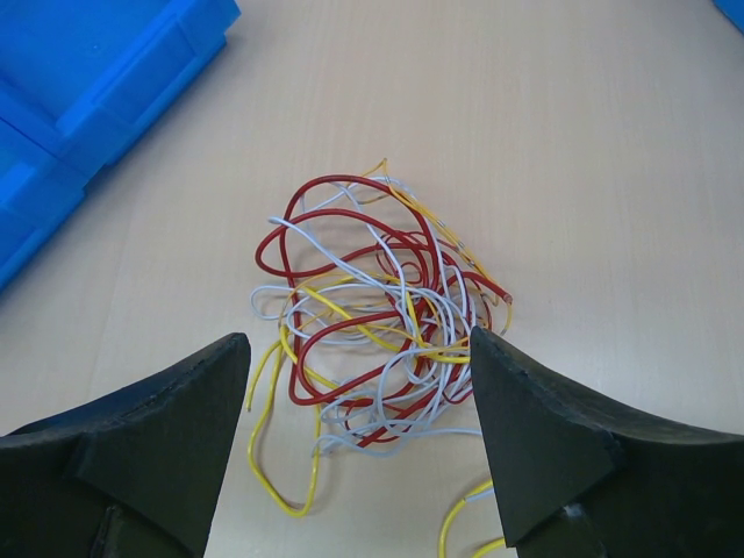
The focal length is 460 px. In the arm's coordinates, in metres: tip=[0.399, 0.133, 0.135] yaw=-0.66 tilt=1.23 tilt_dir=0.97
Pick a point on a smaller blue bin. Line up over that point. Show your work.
Smaller blue bin: at (42, 191)
Where the gripper would land: (399, 383)
Offset right in the picture ≈ -0.209 m
Offset up in the picture ≈ 0.115 m
Picture right, in the arm's axes = (cos(yaw), sin(yaw)) = (cos(-0.66), sin(-0.66)) = (0.790, -0.613)
Picture up, in the arm's axes = (-sin(yaw), cos(yaw)) = (0.613, 0.790)
Move = offset right × picture right + offset up × picture up = -0.209 × (0.790, -0.613) + 0.115 × (0.613, 0.790) = (-0.095, 0.219) m
Target = tip + move = (0.399, 0.133) + (-0.095, 0.219) = (0.304, 0.352) m
Distance to move = √((-0.095)² + 0.219²) = 0.239 m
Lined up before the move (within 0.02 m)? 0.239 ≥ 0.02, so no
